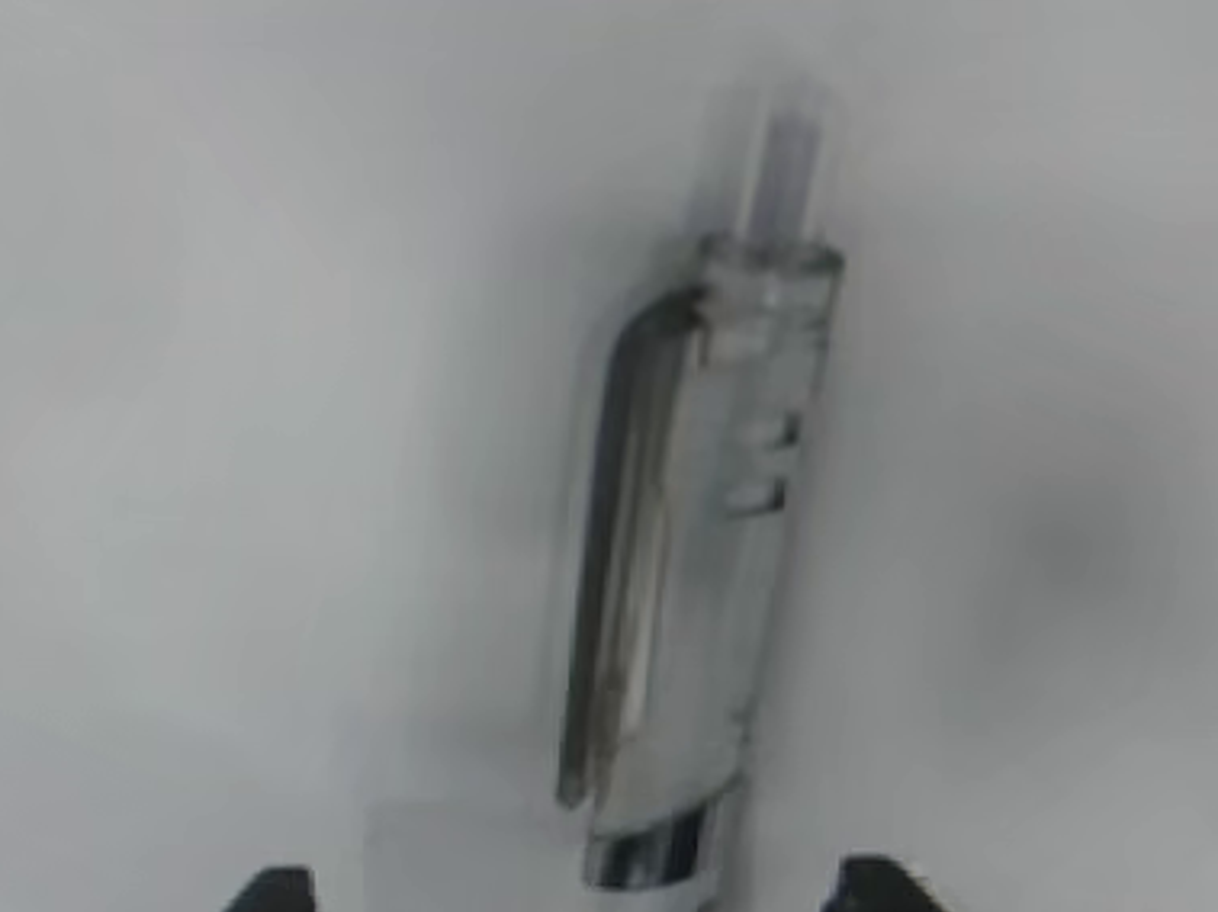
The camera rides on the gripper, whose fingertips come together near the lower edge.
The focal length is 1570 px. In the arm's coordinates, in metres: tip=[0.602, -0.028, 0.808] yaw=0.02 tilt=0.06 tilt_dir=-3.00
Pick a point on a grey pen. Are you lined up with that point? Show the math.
Grey pen: at (673, 833)
Spot straight below the gripper: (563, 840)
Offset right in the picture ≈ 0.008 m
Offset up in the picture ≈ 0.002 m
Picture right, in the arm's axes = (cos(yaw), sin(yaw)) = (cos(0.02), sin(0.02)) = (1.000, 0.020)
Picture up, in the arm's axes = (-sin(yaw), cos(yaw)) = (-0.020, 1.000)
Move = offset right × picture right + offset up × picture up = 0.008 × (1.000, 0.020) + 0.002 × (-0.020, 1.000) = (0.008, 0.002) m
Goal = tip + move = (0.602, -0.028) + (0.008, 0.002) = (0.610, -0.026) m
Length of the move = √(0.008² + 0.002²) = 0.008 m
Lined up (within 0.02 m)? 0.008 < 0.02, so yes
